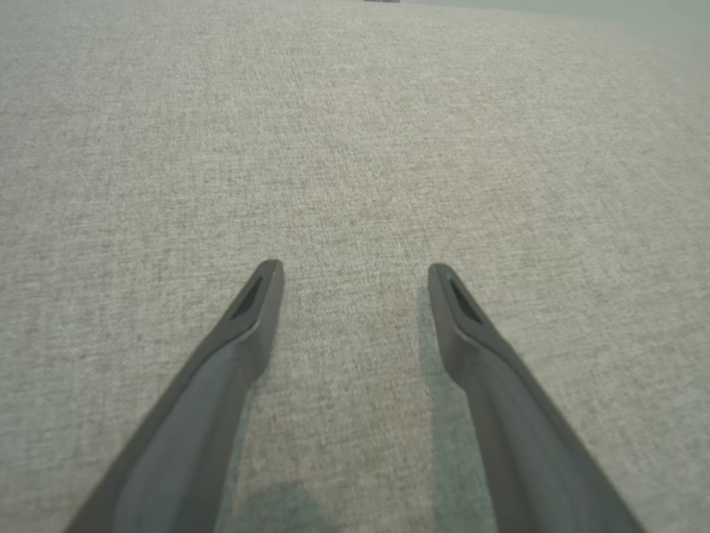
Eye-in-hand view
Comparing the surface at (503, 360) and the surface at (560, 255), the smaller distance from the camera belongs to the surface at (503, 360).
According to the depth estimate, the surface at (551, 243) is 12.5 cm from the camera.
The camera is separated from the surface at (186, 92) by 14.3 cm.
